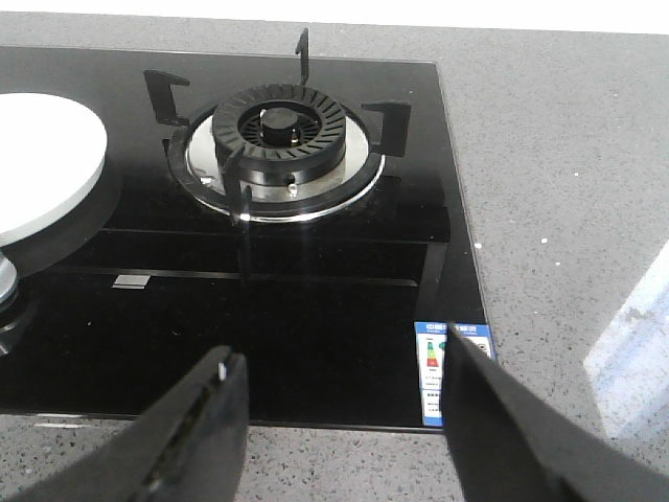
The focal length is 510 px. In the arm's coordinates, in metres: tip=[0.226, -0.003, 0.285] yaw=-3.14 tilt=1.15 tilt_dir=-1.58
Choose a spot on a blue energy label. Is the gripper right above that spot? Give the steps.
Blue energy label: at (431, 378)
Going straight down, the gripper lands: below the image
Offset right in the image ≈ 0.052 m
Offset up in the image ≈ 0.093 m
Image right, in the arm's axes = (cos(yaw), sin(yaw)) = (cos(-3.14), sin(-3.14)) = (-1.000, -0.002)
Image up, in the arm's axes = (-sin(yaw), cos(yaw)) = (0.002, -1.000)
Move = offset right · image right + offset up · image up = 0.052 · (-1.000, -0.002) + 0.093 · (0.002, -1.000) = (-0.052, -0.093) m
Goal = tip + move = (0.226, -0.003) + (-0.052, -0.093) = (0.174, -0.096) m
Distance to move = √((-0.052)² + (-0.093)²) = 0.107 m
Lined up (within 0.02 m)? 0.107 ≥ 0.02, so no
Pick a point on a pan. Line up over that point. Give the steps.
Pan: at (42, 158)
Going straight down, the gripper lands: below the image
Offset right in the image ≈ -0.240 m
Offset up in the image ≈ 0.288 m
Image right, in the arm's axes = (cos(yaw), sin(yaw)) = (cos(-3.14), sin(-3.14)) = (-1.000, -0.002)
Image up, in the arm's axes = (-sin(yaw), cos(yaw)) = (0.002, -1.000)
Move = offset right · image right + offset up · image up = -0.240 · (-1.000, -0.002) + 0.288 · (0.002, -1.000) = (0.241, -0.288) m
Goal = tip + move = (0.226, -0.003) + (0.241, -0.288) = (0.467, -0.291) m
Distance to move = √(0.241² + (-0.288)²) = 0.376 m
Lined up to begin with (within 0.02 m)? 0.376 ≥ 0.02, so no
